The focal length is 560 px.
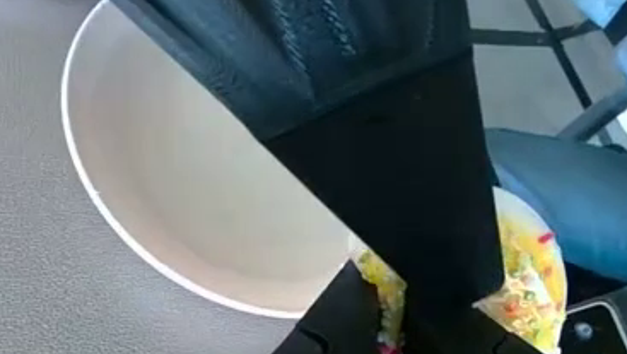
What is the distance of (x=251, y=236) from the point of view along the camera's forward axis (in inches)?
10.69

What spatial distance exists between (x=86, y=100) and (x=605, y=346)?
10.99 inches

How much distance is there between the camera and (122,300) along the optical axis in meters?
0.244

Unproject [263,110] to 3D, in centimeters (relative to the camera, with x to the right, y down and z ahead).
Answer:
(-0.7, -0.9, 7.6)

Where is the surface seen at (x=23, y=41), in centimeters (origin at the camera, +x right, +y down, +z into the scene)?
(-14.5, -6.7, 28.6)

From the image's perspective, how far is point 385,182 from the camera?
0.079 m

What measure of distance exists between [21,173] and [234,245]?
100 millimetres

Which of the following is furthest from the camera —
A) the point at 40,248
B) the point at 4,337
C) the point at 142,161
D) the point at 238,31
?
the point at 142,161

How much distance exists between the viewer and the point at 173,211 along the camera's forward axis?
0.260 m

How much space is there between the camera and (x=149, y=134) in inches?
10.72

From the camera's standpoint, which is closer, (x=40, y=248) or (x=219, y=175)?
(x=40, y=248)

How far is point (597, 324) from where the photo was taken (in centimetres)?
27.9

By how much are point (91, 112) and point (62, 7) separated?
0.092 meters

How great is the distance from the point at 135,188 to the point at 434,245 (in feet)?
0.641

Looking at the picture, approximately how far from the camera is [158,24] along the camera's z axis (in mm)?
73

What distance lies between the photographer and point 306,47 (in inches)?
2.81

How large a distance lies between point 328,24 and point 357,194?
0.080 ft

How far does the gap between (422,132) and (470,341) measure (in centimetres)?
2.8

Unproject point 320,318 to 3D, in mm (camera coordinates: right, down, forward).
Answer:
(1, 20, 78)

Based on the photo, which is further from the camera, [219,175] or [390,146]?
[219,175]

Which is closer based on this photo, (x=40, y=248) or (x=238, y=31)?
(x=238, y=31)

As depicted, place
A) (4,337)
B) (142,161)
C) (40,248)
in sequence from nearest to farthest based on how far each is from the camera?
(4,337) < (40,248) < (142,161)

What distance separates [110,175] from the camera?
24.4cm
